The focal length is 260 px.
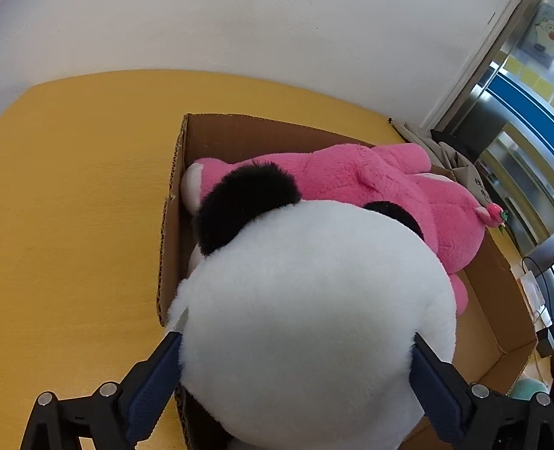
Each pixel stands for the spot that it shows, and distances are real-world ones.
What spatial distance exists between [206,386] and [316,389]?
4.4cm

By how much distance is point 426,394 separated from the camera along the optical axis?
0.066 m

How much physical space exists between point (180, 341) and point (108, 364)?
11.8 centimetres

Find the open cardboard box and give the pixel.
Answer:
[174, 205]

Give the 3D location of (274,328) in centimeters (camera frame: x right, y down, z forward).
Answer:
(-0.1, 3.5, 8.4)

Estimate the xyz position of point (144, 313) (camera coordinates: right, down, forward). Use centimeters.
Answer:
(-10.9, 6.8, 18.4)

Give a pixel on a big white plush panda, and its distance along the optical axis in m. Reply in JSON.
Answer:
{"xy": [316, 315], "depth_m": 0.084}

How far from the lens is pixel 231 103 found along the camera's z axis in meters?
0.475

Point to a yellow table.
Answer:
(62, 222)

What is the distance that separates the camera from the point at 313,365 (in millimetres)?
80

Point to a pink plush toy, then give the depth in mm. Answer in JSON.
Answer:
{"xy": [380, 183], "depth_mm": 186}

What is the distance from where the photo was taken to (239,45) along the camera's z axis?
1.808ft

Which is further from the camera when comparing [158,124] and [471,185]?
[471,185]

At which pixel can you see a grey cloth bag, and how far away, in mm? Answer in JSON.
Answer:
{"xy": [456, 162], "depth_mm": 583}

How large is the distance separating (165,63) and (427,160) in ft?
2.066

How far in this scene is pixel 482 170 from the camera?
74.8 cm

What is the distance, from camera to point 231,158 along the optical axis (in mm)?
274

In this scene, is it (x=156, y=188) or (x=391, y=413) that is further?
(x=156, y=188)

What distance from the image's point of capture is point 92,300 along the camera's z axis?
172mm

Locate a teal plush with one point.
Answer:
(528, 389)

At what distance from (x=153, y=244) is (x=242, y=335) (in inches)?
6.98

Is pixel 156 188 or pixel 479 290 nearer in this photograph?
pixel 156 188

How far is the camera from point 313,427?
0.249 ft
